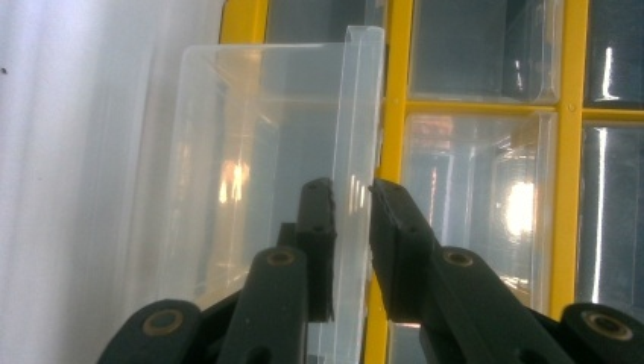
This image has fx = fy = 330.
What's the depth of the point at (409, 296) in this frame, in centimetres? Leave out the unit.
6.8
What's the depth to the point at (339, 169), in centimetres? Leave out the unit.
9.2
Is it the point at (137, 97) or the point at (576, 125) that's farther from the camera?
point at (576, 125)
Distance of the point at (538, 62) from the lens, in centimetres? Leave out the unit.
18.2
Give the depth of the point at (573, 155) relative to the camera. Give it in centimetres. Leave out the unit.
17.8
